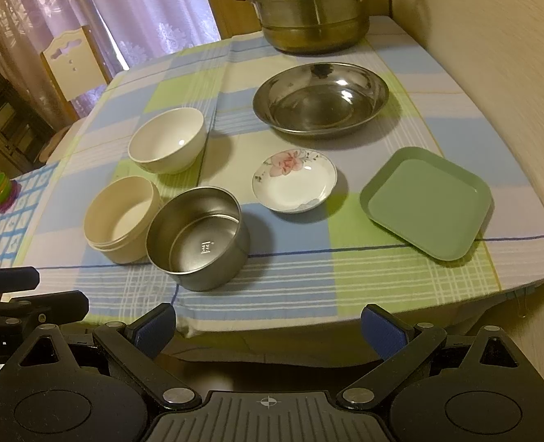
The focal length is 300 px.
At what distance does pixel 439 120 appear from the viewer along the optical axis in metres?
0.408

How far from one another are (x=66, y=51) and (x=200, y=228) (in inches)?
64.35

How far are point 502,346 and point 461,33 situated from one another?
0.578 m

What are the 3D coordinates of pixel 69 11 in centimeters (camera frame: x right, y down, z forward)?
(-119.3, -127.4, 119.4)

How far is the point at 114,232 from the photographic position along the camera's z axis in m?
0.404

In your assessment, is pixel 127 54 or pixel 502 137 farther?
pixel 127 54

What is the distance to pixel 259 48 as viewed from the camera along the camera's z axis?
680 mm

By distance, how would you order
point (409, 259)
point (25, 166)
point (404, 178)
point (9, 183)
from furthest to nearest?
point (25, 166) → point (9, 183) → point (404, 178) → point (409, 259)

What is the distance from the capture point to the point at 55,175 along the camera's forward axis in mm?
558

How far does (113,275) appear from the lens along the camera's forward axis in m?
0.362

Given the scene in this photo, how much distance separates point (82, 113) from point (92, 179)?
60.57 inches

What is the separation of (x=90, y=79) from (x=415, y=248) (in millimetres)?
1762

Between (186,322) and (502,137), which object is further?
(502,137)

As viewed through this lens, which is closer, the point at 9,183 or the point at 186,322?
the point at 186,322

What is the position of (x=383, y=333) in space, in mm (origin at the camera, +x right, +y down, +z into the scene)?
(43, 43, 108)

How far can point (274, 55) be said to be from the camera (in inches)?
25.21

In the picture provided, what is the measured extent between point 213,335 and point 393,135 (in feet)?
1.167

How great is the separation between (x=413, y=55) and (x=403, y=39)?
10.3 centimetres

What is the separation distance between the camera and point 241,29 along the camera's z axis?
76.8 centimetres

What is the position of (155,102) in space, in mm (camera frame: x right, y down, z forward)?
(-266, -274, 627)

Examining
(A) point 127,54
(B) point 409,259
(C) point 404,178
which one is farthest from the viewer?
(A) point 127,54

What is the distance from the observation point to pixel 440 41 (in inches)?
19.23

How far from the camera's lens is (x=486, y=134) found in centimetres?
37.3
